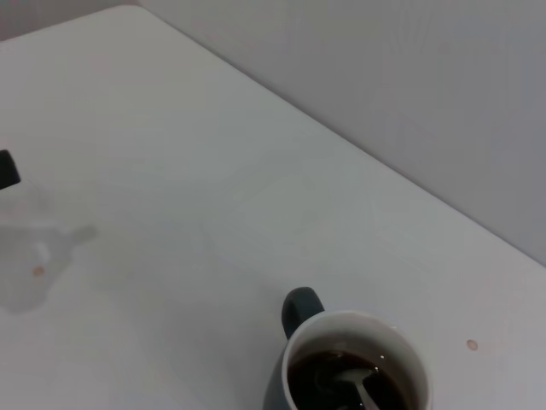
**delta depth the surface at (194, 168) vs the surface at (224, 383) (millimeters)? Answer in a sentence.**
Relative to the surface at (224, 383), the surface at (194, 168) is further back by 143 millimeters.

**delta depth the surface at (74, 110) vs the surface at (252, 384) (millimeters)? Answer in a sentence.**
Relative to the surface at (252, 384), the surface at (74, 110) is further back by 188 millimeters.

**What is the distance between the camera and the surface at (1, 225) (millimeters)? Answer in a sentence.**
The photo places the surface at (1, 225) at a depth of 425 millimeters.

**What is the direct line distance between the surface at (359, 284) and the surface at (1, 225) (millimeters)? Answer in a sentence.**
distance from the surface at (359, 284) to the surface at (1, 225) is roughly 295 millimeters

**From where this photo was taken, how far away is the surface at (359, 284) (millimeters)? Answer in a sentence.**
Looking through the camera, the surface at (359, 284) is about 414 millimeters away.

**Taking depth into account, what's the distance between the surface at (519, 303) and the surface at (252, 384) (millimeters)? Answer in a sentence.**
The Euclidean distance from the surface at (519, 303) to the surface at (252, 384) measures 223 millimeters.

**How much is the distance from the surface at (194, 168) to the surface at (74, 110) (millimeters)? Answer in a sentence.**
The straight-line distance between the surface at (194, 168) and the surface at (74, 110) is 151 millimeters.

**Please report the distance between the lens and the surface at (519, 303). Use millimeters. Answer in a sentence.**
The surface at (519, 303) is at a depth of 413 millimeters.

